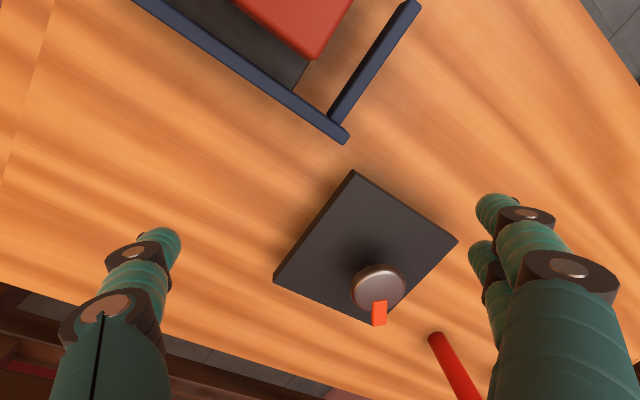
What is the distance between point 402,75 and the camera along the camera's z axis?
0.799ft

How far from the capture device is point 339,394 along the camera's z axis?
5.106 ft

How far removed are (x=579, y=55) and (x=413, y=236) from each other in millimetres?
222

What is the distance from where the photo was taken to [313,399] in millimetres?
475

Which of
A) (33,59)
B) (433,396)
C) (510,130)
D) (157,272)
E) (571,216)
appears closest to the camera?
(157,272)

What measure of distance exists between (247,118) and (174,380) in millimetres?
371

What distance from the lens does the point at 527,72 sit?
255 millimetres

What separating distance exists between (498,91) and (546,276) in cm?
25.6

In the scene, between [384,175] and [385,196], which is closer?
[385,196]

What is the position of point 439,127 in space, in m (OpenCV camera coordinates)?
(0.115, -0.070, 0.268)

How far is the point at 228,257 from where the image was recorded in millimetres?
304

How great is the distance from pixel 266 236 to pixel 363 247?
103 millimetres

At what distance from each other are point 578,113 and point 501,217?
28.2 cm

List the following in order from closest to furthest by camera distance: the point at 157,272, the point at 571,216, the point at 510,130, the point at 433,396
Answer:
the point at 157,272
the point at 510,130
the point at 571,216
the point at 433,396

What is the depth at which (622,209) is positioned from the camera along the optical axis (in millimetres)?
339

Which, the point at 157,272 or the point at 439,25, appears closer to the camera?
the point at 157,272

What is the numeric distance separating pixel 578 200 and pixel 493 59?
8.25 inches

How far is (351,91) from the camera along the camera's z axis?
193mm

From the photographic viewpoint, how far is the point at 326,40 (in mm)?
158

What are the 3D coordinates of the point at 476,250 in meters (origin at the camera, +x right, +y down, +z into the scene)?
(0.069, 0.022, 0.123)

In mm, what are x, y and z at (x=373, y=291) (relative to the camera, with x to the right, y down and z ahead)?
(47, 80, 244)

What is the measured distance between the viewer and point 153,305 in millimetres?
85

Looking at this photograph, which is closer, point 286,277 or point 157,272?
point 157,272
